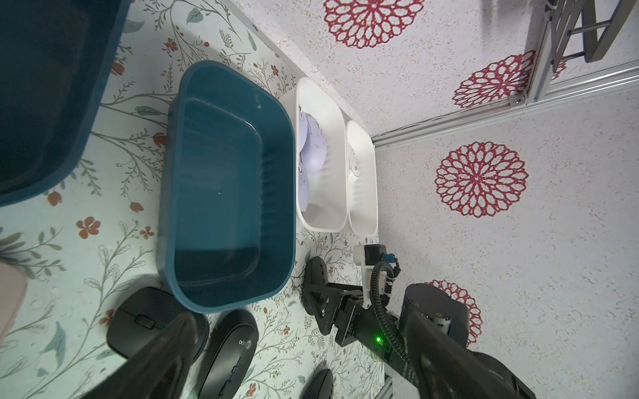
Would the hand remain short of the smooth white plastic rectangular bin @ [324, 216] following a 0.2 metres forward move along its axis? Yes.
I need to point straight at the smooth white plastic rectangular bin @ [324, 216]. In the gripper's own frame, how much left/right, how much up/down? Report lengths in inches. 1.6 inches to the right, 5.5 inches down.
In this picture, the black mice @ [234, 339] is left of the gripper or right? Left.
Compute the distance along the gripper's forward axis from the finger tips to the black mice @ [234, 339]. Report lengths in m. 0.107 metres.
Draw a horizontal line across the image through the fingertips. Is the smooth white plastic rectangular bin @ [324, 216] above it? Yes.
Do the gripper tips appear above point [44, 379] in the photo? Yes.
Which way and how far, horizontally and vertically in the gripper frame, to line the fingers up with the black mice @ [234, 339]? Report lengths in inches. 3.3 inches to the left, 7.0 inches down.
